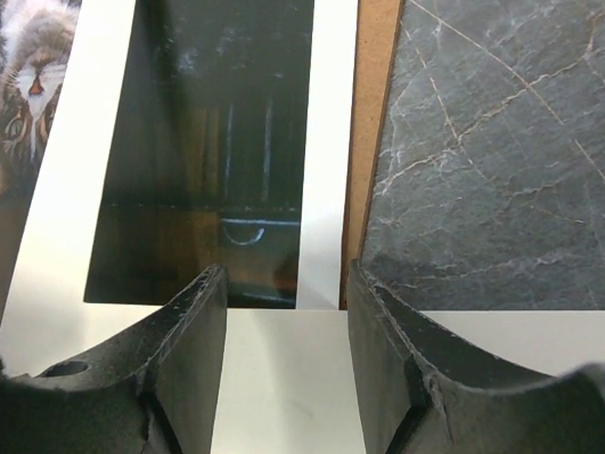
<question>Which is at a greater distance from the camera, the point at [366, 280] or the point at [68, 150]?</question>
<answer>The point at [68, 150].</answer>
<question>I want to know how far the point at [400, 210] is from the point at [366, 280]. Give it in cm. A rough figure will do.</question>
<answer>3 cm.</answer>
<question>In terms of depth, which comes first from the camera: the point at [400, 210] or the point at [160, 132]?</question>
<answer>The point at [400, 210].</answer>
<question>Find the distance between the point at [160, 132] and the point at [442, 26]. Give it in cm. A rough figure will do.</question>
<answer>11 cm.</answer>
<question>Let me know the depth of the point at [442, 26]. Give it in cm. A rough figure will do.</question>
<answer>14 cm.</answer>
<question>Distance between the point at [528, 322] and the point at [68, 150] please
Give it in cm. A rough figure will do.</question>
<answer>20 cm.</answer>
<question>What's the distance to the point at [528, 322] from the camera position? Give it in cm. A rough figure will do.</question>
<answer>13 cm.</answer>
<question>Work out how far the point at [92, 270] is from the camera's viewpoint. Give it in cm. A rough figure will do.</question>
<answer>21 cm.</answer>
